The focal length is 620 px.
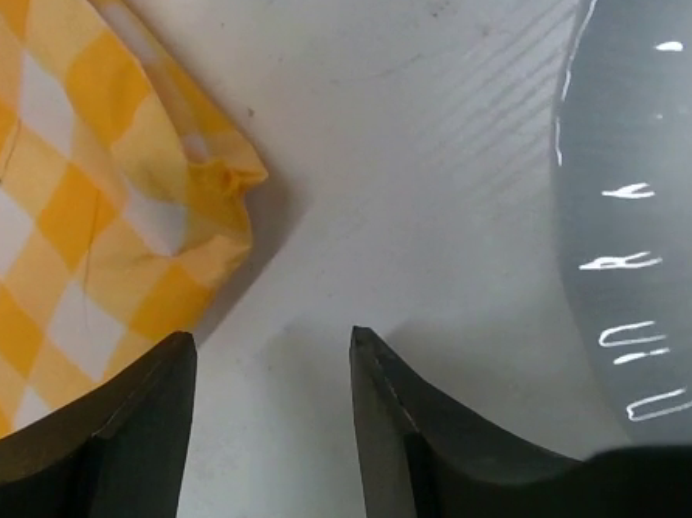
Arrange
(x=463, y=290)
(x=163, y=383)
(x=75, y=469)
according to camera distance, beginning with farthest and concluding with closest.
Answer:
1. (x=463, y=290)
2. (x=163, y=383)
3. (x=75, y=469)

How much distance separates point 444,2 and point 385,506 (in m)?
0.11

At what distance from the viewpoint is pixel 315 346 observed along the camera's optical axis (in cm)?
17.8

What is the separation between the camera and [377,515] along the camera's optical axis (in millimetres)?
108

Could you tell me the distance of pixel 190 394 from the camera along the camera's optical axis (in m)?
0.14

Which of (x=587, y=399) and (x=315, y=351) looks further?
(x=315, y=351)

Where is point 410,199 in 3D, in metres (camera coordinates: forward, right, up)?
(0.159, 0.016, 0.015)

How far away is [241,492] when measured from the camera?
7.82 inches

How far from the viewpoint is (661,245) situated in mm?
135

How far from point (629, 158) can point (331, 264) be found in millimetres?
77

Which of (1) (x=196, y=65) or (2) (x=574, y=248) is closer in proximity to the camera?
(2) (x=574, y=248)

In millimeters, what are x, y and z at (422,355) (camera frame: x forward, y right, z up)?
(163, 20, -25)

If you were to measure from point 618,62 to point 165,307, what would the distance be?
0.12 meters

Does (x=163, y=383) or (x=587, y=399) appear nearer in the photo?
(x=163, y=383)

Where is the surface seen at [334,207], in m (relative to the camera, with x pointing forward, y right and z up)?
(0.169, -0.003, 0.014)

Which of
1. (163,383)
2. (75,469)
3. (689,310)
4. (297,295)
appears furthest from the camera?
(297,295)

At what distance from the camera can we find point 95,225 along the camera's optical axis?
0.550 feet

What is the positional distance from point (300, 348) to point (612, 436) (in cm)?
8.4

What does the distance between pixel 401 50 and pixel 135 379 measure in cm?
10.2

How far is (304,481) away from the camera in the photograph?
18.6cm

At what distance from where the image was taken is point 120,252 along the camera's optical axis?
0.533 feet

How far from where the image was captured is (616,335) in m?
0.14

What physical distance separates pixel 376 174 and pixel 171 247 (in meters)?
0.06
